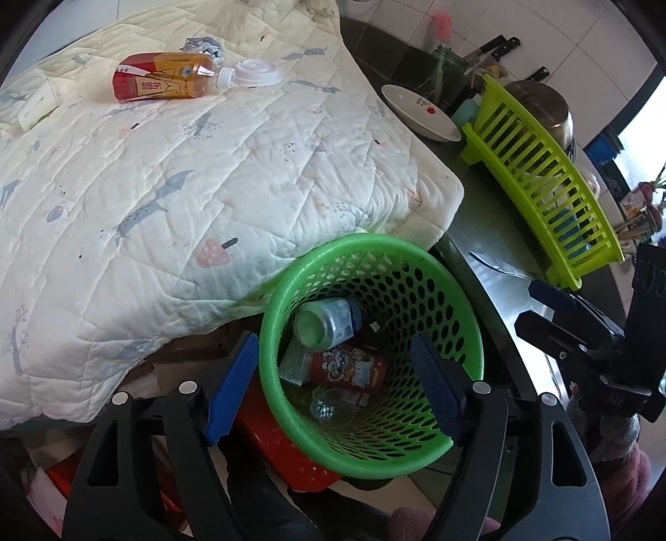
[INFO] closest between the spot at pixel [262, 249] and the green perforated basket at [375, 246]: the spot at pixel [262, 249]
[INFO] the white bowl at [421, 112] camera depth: 45.9 cm
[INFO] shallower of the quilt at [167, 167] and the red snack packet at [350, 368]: the quilt
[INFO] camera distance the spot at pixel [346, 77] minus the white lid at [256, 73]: 7.4 cm
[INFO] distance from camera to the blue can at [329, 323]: 32.5 cm
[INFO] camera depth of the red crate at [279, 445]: 36.0 cm
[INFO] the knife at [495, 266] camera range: 31.6 cm
